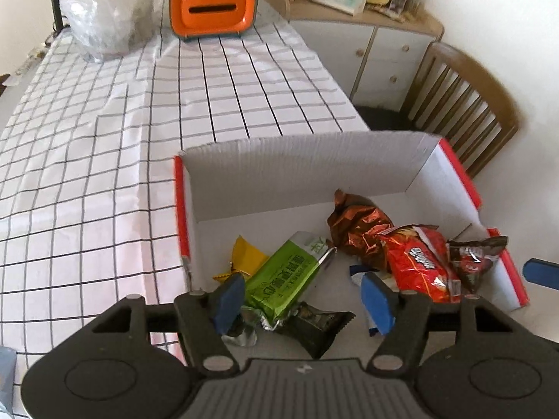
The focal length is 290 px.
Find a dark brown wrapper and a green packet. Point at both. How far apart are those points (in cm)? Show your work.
Dark brown wrapper: at (357, 221), depth: about 27.9 cm
Green packet: at (277, 285), depth: about 23.9 cm
Offset in the image plane: about 9.1 cm
Depth offset = 27.9 - 23.9 = 4.0 cm
Straight-line distance = sqrt(offset in the image plane^2 + depth offset^2) = sqrt(9.1^2 + 4.0^2) = 9.9 cm
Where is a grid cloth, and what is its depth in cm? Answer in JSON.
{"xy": [91, 139], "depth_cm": 33.8}
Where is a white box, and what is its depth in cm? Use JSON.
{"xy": [262, 190], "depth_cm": 29.4}
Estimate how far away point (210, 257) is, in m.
0.29
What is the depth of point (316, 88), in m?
0.48
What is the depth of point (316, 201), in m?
0.34
